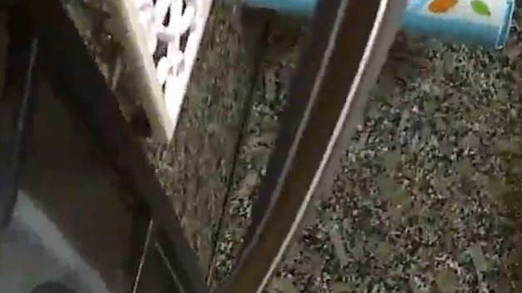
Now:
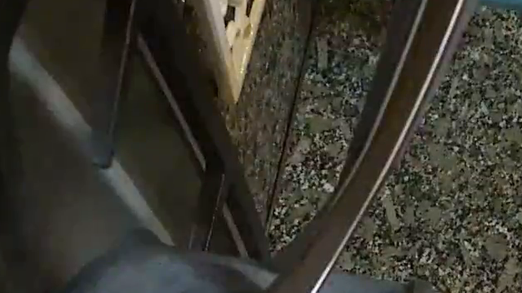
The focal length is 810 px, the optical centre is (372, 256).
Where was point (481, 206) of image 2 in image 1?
[431, 241]
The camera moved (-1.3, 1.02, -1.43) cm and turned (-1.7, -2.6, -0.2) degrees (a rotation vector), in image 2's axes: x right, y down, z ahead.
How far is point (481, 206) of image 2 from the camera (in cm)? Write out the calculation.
Same point in image 1: (431, 241)
Lens distortion: small
With the camera's turn undone = (431, 241) rotated by (1.7, 2.6, 0.2) degrees = (468, 217)
Disparity in x = 468 - 481 = -13 px
Pixels from centre = 468 - 372 = 96 px
Depth = (focal length * move right - pixels from centre * move ahead) / disparity = (810 * (-1.3) - 96 * (-1.43)) / (-13) = (-1053 - (-137.28)) / (-13) = -915.72 / (-13) = 70.4 cm
